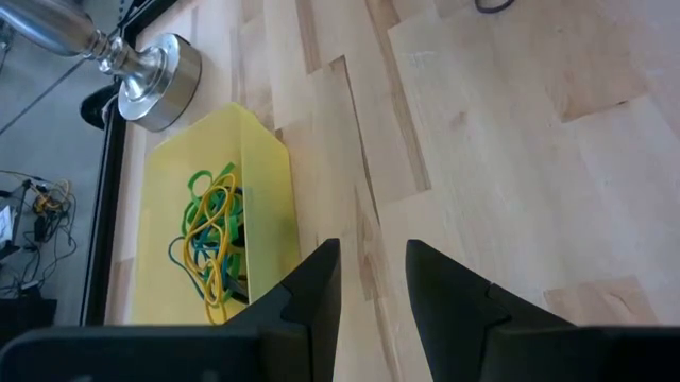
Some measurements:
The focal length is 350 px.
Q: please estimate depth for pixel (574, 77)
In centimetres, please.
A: 21.3 centimeters
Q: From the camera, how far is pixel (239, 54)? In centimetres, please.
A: 40.5 centimeters
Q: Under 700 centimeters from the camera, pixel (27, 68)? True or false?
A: true
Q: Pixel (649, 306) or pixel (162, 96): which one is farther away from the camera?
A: pixel (162, 96)
